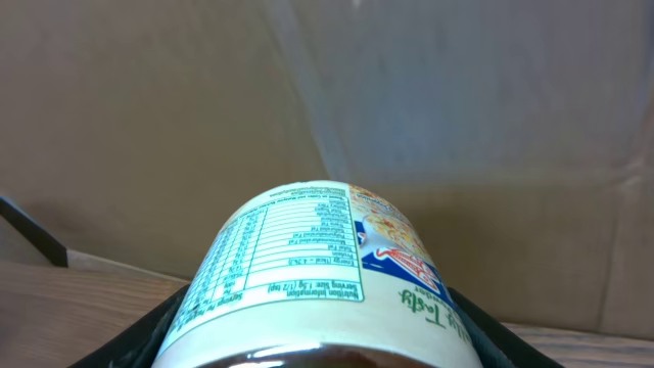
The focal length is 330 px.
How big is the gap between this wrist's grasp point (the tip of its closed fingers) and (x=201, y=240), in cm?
26.7

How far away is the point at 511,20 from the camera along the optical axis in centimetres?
12.5

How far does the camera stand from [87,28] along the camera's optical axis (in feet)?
0.69

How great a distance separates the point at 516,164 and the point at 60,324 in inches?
19.90

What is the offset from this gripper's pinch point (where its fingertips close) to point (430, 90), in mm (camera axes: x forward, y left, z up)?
(58, -49, 77)

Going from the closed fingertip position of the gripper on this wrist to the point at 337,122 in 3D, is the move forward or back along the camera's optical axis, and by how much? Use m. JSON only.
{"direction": "forward", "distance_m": 0.087}

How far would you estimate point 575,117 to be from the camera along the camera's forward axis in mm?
138

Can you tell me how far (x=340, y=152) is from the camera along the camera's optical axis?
0.19 meters

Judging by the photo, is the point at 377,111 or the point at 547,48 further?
the point at 377,111

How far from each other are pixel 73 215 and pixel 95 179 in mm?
133

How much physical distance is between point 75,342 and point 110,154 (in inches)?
8.80

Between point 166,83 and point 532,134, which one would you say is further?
point 166,83

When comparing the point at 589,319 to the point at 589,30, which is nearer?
the point at 589,30

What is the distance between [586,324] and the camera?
208 millimetres

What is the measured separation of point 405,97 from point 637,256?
144mm

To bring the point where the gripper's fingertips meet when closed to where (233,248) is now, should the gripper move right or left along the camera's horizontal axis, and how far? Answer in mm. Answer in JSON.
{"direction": "left", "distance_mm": 21}

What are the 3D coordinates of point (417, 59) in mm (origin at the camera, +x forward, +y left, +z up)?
(146, -41, 54)

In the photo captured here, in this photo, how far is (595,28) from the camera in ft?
0.39

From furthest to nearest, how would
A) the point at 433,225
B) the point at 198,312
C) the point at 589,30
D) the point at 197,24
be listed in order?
the point at 433,225, the point at 197,24, the point at 589,30, the point at 198,312

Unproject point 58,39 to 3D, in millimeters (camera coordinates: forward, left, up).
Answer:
(229, 185, 100)

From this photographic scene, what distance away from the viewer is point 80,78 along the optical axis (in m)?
0.25

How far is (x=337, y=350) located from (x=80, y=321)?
0.46m

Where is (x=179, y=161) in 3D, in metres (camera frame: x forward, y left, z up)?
(0.262, 0.115, 0.017)

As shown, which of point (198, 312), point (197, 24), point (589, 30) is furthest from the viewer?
point (197, 24)

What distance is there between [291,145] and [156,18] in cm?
10.3

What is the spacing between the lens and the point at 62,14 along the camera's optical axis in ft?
0.70

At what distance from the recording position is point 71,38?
223 millimetres
